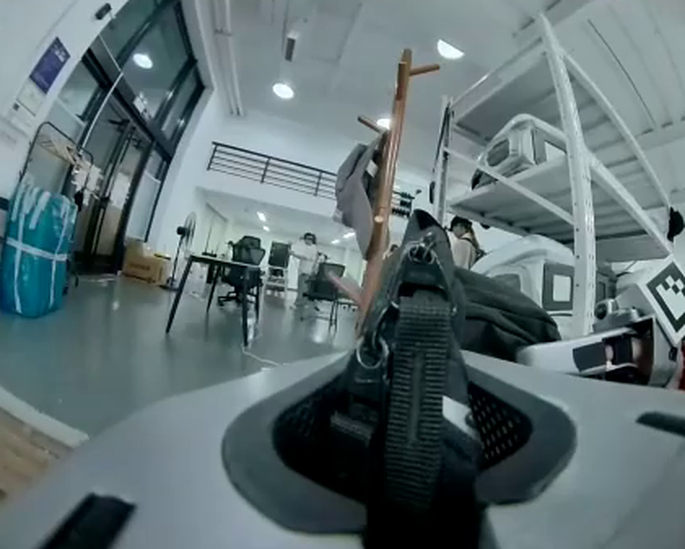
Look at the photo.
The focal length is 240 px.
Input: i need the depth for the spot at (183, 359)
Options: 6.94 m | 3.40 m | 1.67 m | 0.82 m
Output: 1.67 m
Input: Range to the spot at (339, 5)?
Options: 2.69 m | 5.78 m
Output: 2.69 m
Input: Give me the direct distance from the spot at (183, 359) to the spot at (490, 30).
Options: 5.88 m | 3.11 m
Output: 3.11 m
